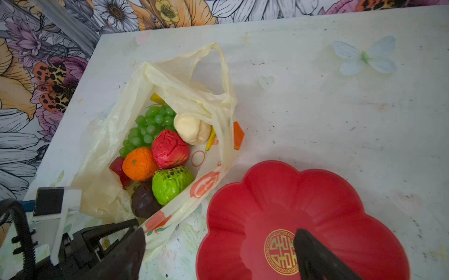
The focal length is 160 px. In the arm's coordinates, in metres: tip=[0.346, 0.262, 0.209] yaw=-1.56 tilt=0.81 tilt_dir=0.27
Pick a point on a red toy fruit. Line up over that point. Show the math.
Red toy fruit: at (170, 149)
Going straight down, the gripper lands at: (247, 214)
Gap right in the image ~ -0.130 m
Gap up in the image ~ 0.106 m
Image right, in the arm's axes = (cos(yaw), sin(yaw)) = (cos(-1.56), sin(-1.56)) = (0.011, -1.000)
Image up, in the arm's axes = (-sin(yaw), cos(yaw)) = (1.000, 0.011)
Move = gap right * image right + gap up * image up = -0.130 * (0.011, -1.000) + 0.106 * (1.000, 0.011) = (0.105, 0.131) m
New position = tip + move = (0.346, 0.262) + (0.105, 0.131) = (0.451, 0.393) m
Distance to move = sqrt(0.105**2 + 0.131**2) = 0.168 m
Lined up before the move (within 0.02 m)? 0.168 >= 0.02, so no
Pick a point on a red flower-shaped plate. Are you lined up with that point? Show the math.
Red flower-shaped plate: at (281, 200)
Going straight down, the gripper lands at: (247, 214)
Gap right in the image ~ 0.058 m
Gap up in the image ~ 0.020 m
Image right, in the arm's axes = (cos(yaw), sin(yaw)) = (cos(-1.56), sin(-1.56)) = (0.011, -1.000)
Image up, in the arm's axes = (-sin(yaw), cos(yaw)) = (1.000, 0.011)
Move = gap right * image right + gap up * image up = 0.058 * (0.011, -1.000) + 0.020 * (1.000, 0.011) = (0.021, -0.058) m
New position = tip + move = (0.346, 0.262) + (0.021, -0.058) = (0.367, 0.204) m
Distance to move = sqrt(0.021**2 + (-0.058)**2) = 0.062 m
Lined up (within 0.02 m)? 0.062 >= 0.02, so no
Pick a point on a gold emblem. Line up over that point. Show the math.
Gold emblem: at (279, 249)
Going straight down, the gripper lands at: (247, 214)
Gap right in the image ~ 0.048 m
Gap up in the image ~ -0.051 m
Image right, in the arm's axes = (cos(yaw), sin(yaw)) = (cos(-1.56), sin(-1.56)) = (0.011, -1.000)
Image up, in the arm's axes = (-sin(yaw), cos(yaw)) = (1.000, 0.011)
Move = gap right * image right + gap up * image up = 0.048 * (0.011, -1.000) + (-0.051) * (1.000, 0.011) = (-0.050, -0.049) m
New position = tip + move = (0.346, 0.262) + (-0.050, -0.049) = (0.296, 0.213) m
Distance to move = sqrt((-0.050)**2 + (-0.049)**2) = 0.070 m
Lined up before the move (within 0.02 m)? 0.070 >= 0.02, so no
